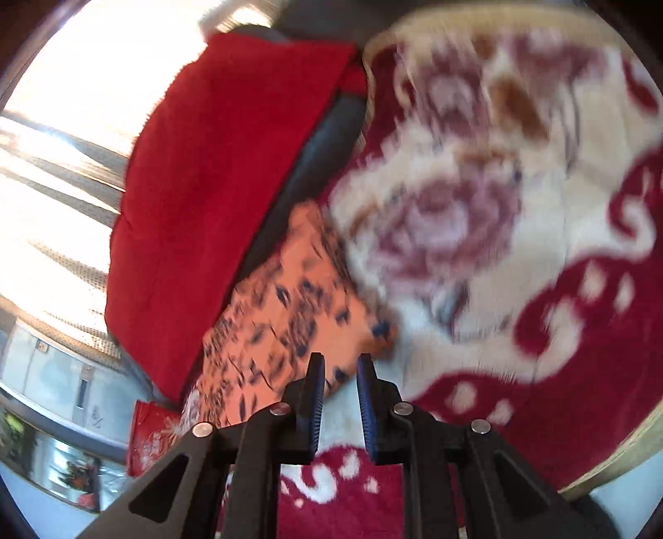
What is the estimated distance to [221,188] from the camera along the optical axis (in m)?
0.47

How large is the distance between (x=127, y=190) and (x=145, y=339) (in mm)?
519

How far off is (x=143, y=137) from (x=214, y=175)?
0.29m

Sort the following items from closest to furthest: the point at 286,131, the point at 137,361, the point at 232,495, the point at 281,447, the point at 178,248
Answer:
the point at 232,495 < the point at 281,447 < the point at 286,131 < the point at 178,248 < the point at 137,361

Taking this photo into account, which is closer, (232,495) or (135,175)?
(232,495)

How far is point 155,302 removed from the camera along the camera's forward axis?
2.099 feet

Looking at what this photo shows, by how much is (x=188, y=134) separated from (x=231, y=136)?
120mm

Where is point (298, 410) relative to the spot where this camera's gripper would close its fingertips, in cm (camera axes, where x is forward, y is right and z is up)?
(-4.9, -1.4, -0.4)

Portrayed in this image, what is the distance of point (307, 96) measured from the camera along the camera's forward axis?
369mm

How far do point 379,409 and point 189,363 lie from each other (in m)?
0.78

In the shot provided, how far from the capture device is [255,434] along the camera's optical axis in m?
0.06

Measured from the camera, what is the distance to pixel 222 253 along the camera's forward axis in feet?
1.70

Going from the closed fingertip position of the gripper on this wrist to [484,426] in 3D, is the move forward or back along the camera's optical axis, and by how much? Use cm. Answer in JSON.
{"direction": "back", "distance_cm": 6.5}

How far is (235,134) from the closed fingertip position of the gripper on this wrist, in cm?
49.4

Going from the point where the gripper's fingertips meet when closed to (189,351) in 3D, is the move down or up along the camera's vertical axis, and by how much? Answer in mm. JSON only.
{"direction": "down", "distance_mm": 145}

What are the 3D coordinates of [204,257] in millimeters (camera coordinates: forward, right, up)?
(532, -299, 76)

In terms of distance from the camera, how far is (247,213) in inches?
18.67

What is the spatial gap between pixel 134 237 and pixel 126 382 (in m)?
1.10

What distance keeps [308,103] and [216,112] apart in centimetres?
20.5

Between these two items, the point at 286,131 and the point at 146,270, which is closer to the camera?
the point at 286,131

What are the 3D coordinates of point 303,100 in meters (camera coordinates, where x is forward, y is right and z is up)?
(0.373, -0.060, 0.347)

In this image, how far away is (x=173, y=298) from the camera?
1.995 ft

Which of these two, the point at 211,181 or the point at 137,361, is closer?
the point at 211,181

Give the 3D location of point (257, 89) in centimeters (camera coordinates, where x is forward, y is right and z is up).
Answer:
(37.2, -15.2, 39.1)

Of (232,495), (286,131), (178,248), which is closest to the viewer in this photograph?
(232,495)

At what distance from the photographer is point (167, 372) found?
732 mm

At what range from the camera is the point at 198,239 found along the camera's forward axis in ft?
1.71
